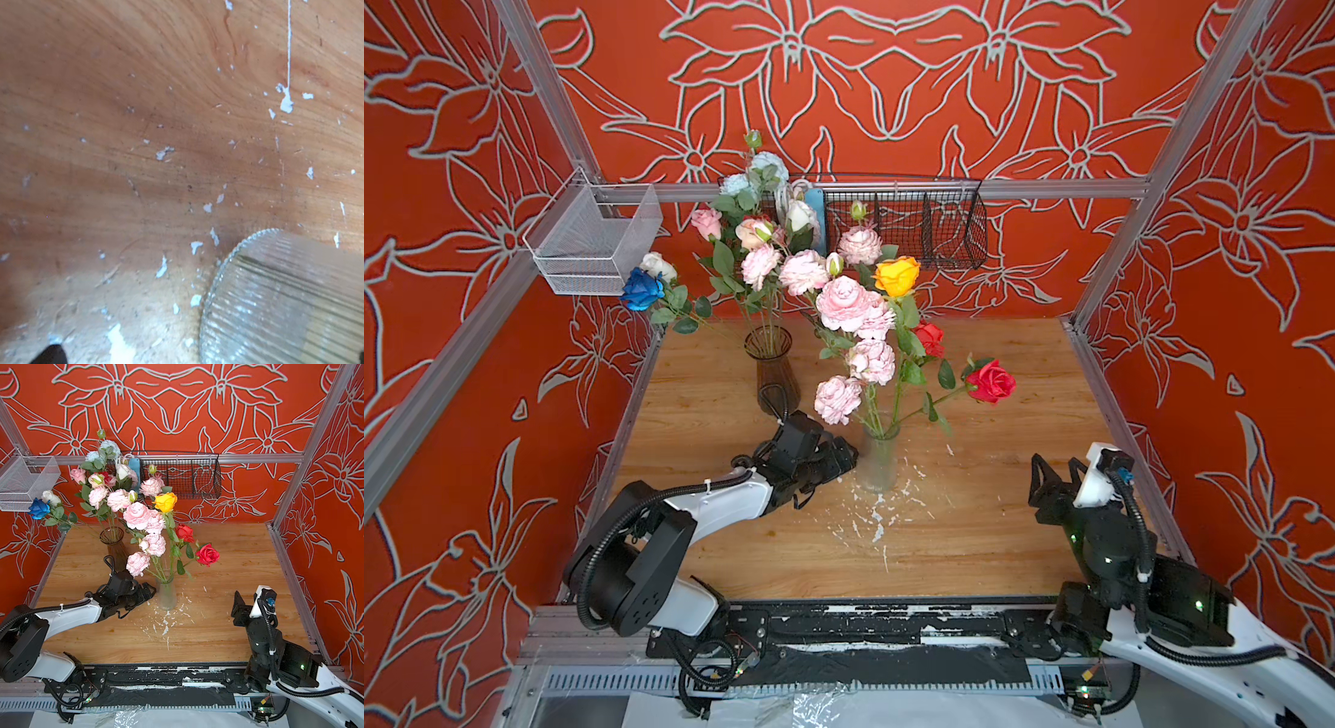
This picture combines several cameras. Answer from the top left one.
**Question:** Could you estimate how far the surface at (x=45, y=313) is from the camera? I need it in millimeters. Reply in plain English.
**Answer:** From the lens, the surface at (x=45, y=313) is about 117 mm away.

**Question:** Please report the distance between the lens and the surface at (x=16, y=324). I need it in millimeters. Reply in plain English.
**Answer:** The camera's distance to the surface at (x=16, y=324) comes out to 112 mm.

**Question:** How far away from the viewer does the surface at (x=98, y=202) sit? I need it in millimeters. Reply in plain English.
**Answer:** From where the picture was taken, the surface at (x=98, y=202) is about 125 mm away.

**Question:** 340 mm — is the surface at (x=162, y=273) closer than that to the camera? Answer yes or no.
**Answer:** yes

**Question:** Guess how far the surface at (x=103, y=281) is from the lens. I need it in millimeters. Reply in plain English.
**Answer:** Judging by eye, the surface at (x=103, y=281) is 127 mm from the camera.

